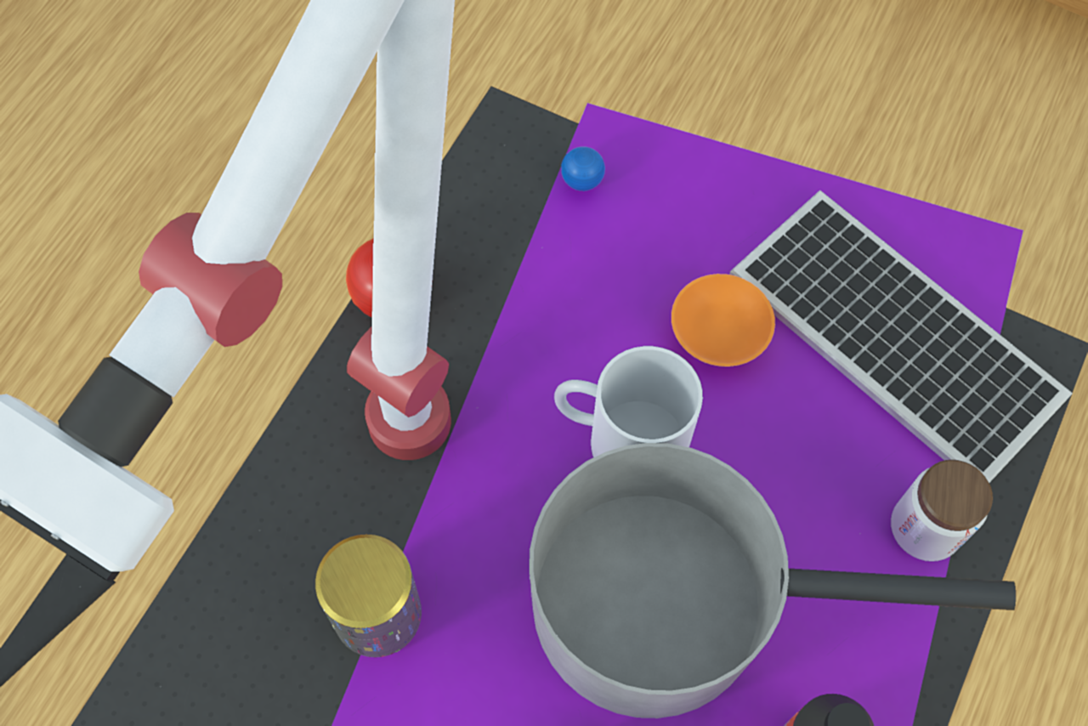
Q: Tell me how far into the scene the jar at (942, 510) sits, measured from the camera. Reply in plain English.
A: Relative to the camera, the jar at (942, 510) sits at a depth of 41.2 in.
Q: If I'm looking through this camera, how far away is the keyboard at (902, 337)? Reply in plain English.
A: The range from the camera to the keyboard at (902, 337) is 47.1 in.
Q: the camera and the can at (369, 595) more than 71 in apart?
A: no
